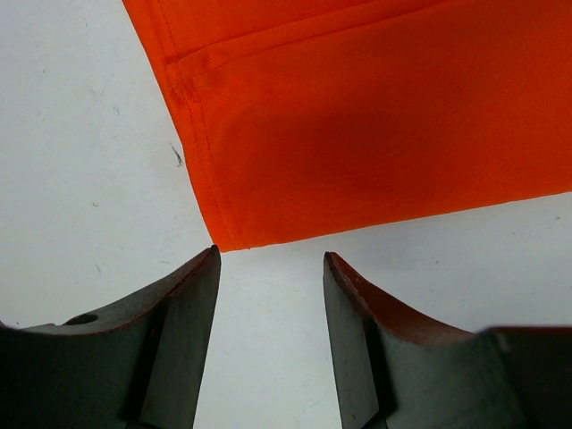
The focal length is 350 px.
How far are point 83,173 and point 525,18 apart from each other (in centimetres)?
23.9

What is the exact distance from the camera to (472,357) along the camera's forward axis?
0.126ft

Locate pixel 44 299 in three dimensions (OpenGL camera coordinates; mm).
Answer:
(-187, -65, -269)

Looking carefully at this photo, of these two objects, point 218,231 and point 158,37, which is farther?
point 218,231

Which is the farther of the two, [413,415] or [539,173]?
[539,173]

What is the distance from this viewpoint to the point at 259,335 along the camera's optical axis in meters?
0.255

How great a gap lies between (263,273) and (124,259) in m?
0.097

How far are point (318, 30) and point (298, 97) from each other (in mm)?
30

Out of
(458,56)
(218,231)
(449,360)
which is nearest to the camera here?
(449,360)

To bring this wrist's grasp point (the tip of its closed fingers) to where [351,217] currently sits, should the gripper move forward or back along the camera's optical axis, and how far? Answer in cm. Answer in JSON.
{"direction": "forward", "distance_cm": 4.2}

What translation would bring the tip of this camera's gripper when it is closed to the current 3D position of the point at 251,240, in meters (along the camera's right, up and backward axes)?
(-0.013, 0.004, -0.053)

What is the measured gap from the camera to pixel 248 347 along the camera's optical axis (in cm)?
26.3

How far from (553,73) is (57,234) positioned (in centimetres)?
29.4

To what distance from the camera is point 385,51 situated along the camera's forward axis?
0.155 m

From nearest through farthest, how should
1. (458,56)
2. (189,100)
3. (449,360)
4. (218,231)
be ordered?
(449,360)
(458,56)
(189,100)
(218,231)

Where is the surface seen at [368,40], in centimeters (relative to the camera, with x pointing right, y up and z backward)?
(3.7, 7.8, -15.4)

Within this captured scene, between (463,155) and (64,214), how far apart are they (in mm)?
241

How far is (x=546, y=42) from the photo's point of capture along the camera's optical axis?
0.475 feet

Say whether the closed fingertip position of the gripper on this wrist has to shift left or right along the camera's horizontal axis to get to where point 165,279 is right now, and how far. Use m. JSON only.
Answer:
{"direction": "left", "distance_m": 0.030}

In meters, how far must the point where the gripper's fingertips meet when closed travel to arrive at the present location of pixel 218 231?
0.062

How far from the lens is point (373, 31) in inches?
5.99

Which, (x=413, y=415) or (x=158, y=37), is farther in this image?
(x=158, y=37)

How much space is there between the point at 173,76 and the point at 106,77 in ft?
0.136

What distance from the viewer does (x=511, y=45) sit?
14.8 cm

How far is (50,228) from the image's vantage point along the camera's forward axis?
0.771ft

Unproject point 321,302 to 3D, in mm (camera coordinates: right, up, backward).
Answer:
(24, -57, -233)

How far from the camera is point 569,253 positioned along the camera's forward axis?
0.193 metres
